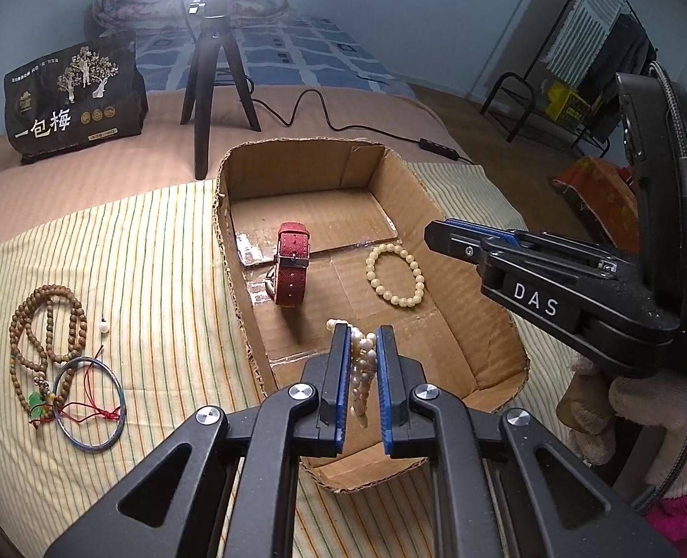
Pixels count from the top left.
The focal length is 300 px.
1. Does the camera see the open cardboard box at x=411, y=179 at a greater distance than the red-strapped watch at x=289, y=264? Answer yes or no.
yes
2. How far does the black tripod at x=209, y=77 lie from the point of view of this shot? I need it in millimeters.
232mm
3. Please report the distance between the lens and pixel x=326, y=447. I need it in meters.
0.066m
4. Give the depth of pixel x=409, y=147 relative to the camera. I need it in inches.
16.5in
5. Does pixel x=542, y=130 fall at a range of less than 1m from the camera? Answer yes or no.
no
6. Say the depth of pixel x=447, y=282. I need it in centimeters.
24.8cm
